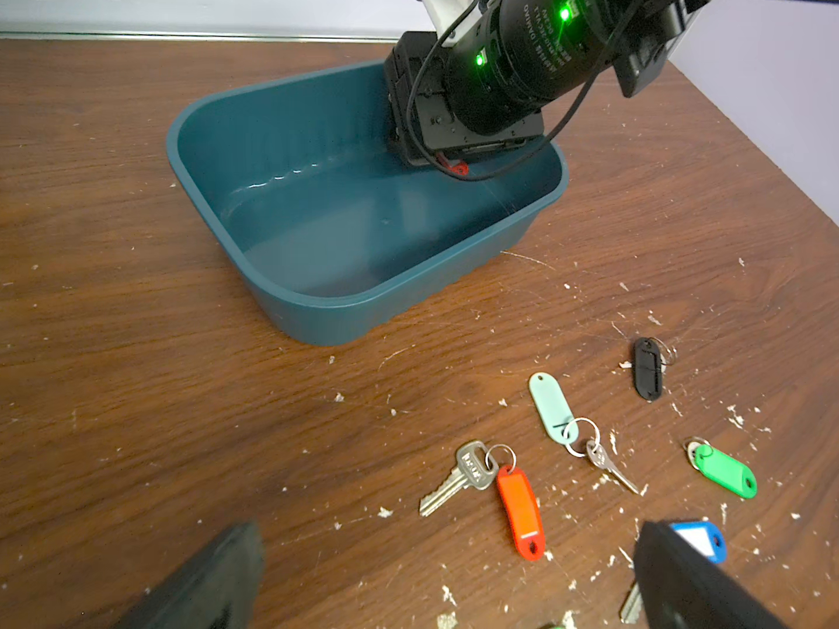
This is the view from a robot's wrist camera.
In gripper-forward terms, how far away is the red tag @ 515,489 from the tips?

Looks like 9.8 centimeters.

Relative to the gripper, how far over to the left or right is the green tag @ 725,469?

For the green tag @ 725,469: 20.4 centimeters to the right.

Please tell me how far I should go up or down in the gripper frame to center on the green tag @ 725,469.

The TCP, moving up or down in the gripper's frame to center on the green tag @ 725,469, needs to go 13.5 centimeters down.

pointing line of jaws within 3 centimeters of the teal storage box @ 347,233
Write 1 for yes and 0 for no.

0

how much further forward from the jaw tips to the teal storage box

22.7 centimeters in the pointing direction.

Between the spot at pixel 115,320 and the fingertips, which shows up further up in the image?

In the image, the spot at pixel 115,320 appears further up.

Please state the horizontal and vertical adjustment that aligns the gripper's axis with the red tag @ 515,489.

The alignment correction needed for the red tag @ 515,489 in the end effector's frame is 4.4 centimeters to the right and 10.5 centimeters down.

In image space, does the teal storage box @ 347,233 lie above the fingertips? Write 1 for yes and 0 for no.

1.

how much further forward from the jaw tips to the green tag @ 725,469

Looks like 13.8 centimeters.

